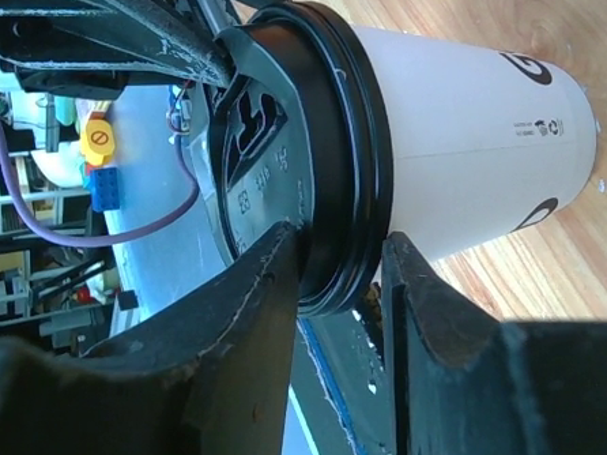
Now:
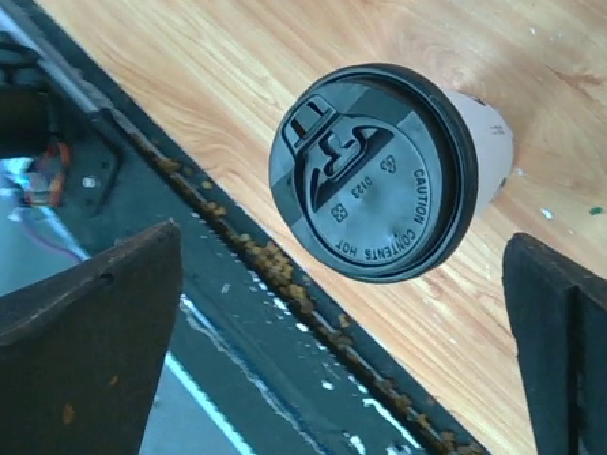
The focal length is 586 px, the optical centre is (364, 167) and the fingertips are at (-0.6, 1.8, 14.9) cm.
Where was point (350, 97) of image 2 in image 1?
[244, 52]
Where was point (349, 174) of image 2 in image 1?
[257, 155]
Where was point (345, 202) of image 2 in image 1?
[249, 190]
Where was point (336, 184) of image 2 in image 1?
[246, 164]
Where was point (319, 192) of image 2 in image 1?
[233, 169]
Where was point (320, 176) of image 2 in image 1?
[236, 148]
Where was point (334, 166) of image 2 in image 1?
[247, 140]
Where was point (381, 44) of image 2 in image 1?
out of view
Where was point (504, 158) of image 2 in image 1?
[560, 164]
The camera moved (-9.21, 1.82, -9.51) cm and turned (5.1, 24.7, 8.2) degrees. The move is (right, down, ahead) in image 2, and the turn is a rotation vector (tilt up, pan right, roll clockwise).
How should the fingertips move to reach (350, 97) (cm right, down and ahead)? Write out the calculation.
Same point in image 1: (244, 52)
Lens distortion: small
Without the rotation = (244, 52) rotated by (-5.1, -24.7, -8.2) degrees = (-77, 130)
Shift in x = -77 - 350 = -427 px
Pixels from centre = -77 - 364 = -441 px
Depth = (focal length * move right - pixels from centre * move ahead) / shift = (586 * (-9.21) - (-441) * (-9.51)) / (-427) = (-5397.06 - 4193.91) / (-427) = -9590.97 / (-427) = 22.5 cm
Right of the camera = (x - centre x) * depth / focal length = (350 - 364) * 22.5 / 586 = -0.5 cm
Down from the camera = (y - centre y) * depth / focal length = (97 - 167) * 22.5 / 586 = -2.7 cm
From the fingertips = (right, down, depth) - fingertips = (-0.5, -2.7, 22.5) - (-0.6, 1.8, 14.9) = (0.1, -4.5, 7.6) cm
Between the fingers? no
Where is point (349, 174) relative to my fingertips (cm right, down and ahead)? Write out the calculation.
Same point in image 1: (257, 155)
Lens distortion: small
Without the rotation = (257, 155) rotated by (-5.1, -24.7, -8.2) degrees = (-44, 250)
Shift in x = -44 - 349 = -393 px
Pixels from centre = -44 - 364 = -408 px
Depth = (focal length * move right - pixels from centre * move ahead) / shift = (586 * (-9.21) - (-408) * (-9.51)) / (-393) = (-5397.06 - 3880.08) / (-393) = -9277.14 / (-393) = 23.6 cm
Right of the camera = (x - centre x) * depth / focal length = (349 - 364) * 23.6 / 586 = -0.6 cm
Down from the camera = (y - centre y) * depth / focal length = (174 - 167) * 23.6 / 586 = 0.3 cm
From the fingertips = (right, down, depth) - fingertips = (-0.6, 0.3, 23.6) - (-0.6, 1.8, 14.9) = (0.0, -1.5, 8.7) cm
Between the fingers? no
